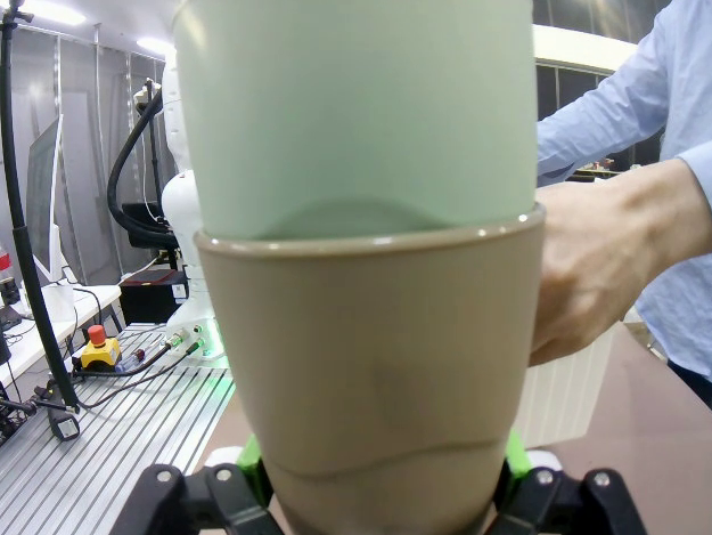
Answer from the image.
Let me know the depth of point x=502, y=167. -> 6.1 cm
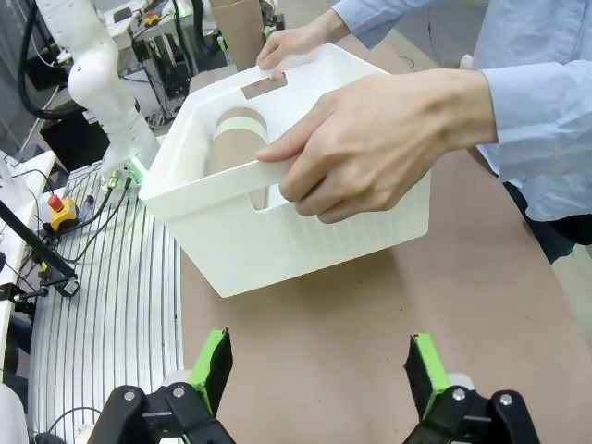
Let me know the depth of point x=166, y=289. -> 67.2 cm
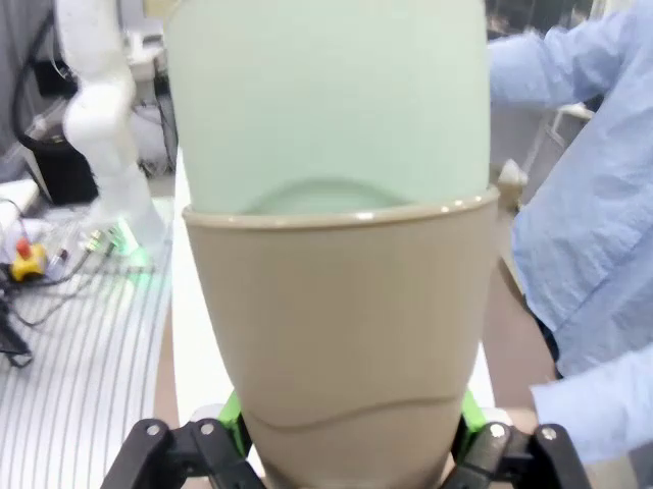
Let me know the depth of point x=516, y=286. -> 61.1 cm
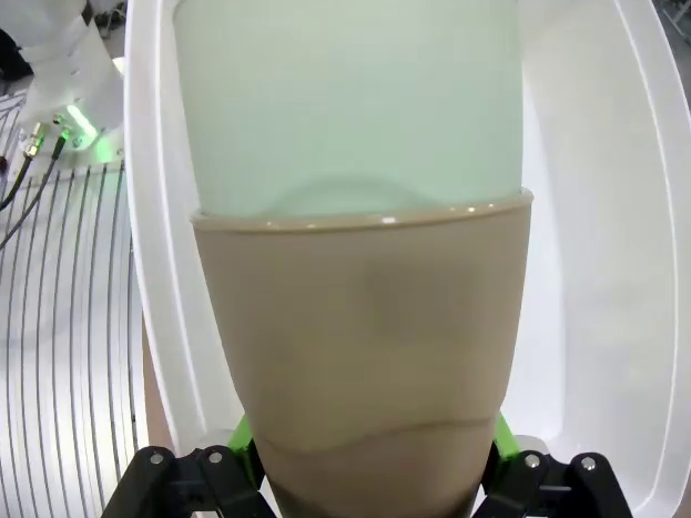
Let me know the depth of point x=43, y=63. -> 37.5 cm
